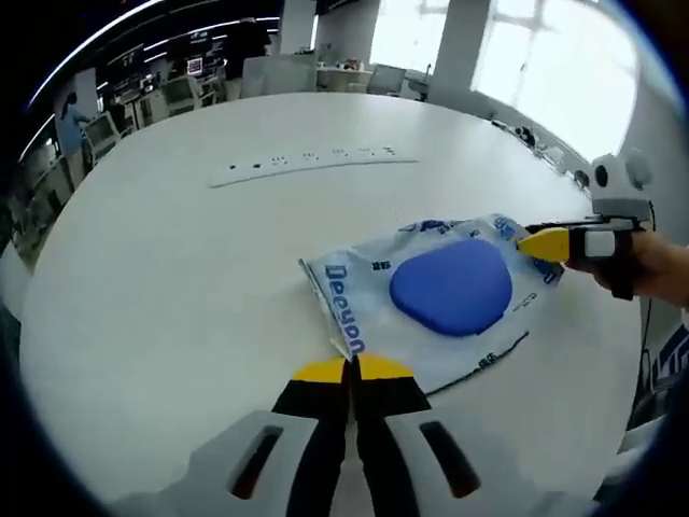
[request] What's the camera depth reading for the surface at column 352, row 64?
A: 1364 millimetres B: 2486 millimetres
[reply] B
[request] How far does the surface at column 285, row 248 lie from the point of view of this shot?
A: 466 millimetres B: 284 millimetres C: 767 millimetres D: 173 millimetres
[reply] D
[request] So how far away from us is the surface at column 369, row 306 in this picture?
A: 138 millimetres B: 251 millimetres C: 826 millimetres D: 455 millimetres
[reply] A
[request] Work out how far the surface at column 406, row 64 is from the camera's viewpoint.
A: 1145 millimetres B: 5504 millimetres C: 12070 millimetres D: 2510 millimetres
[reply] D
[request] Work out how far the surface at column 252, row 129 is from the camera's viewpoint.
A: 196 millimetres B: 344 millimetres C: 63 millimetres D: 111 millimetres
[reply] B
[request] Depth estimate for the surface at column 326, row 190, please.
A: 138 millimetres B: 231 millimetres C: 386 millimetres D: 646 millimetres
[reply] B
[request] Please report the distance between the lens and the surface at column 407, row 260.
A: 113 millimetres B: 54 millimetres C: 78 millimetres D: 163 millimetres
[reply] D
